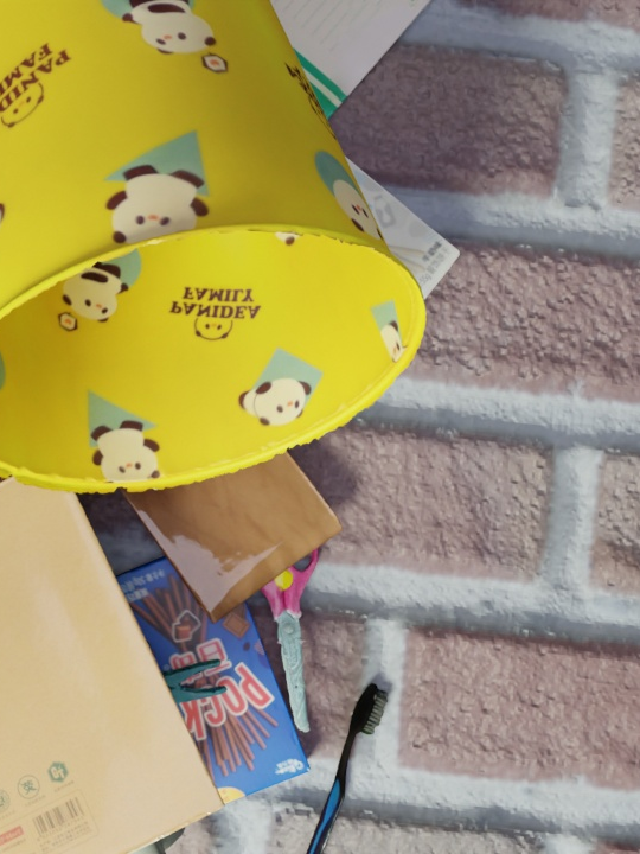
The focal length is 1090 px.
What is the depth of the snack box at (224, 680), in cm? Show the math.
Edges: (165, 559), (273, 786)
True span parallel to the image plane ≈ 15.7 cm
Apparent span = √((273 − 165)² + (786 − 559)²) = 251 px
Depth = focal length × true span / apparent span = 1090 × 15.7 / 251 = 68.2 cm
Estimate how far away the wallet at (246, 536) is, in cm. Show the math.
Edges: (169, 559), (298, 466)
True span parallel to the image plane ≈ 9.8 cm
Apparent span = √((298 − 169)² + (559 − 466)²) = 159 px
Depth = focal length × true span / apparent span = 1090 × 9.8 / 159 = 67.2 cm
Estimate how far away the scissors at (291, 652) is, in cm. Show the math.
Edges: (313, 551), (302, 732)
True span parallel to the image plane ≈ 11.3 cm
Apparent span = √((313 − 302)² + (732 − 551)²) = 181 px
Depth = focal length × true span / apparent span = 1090 × 11.3 / 181 = 68.0 cm
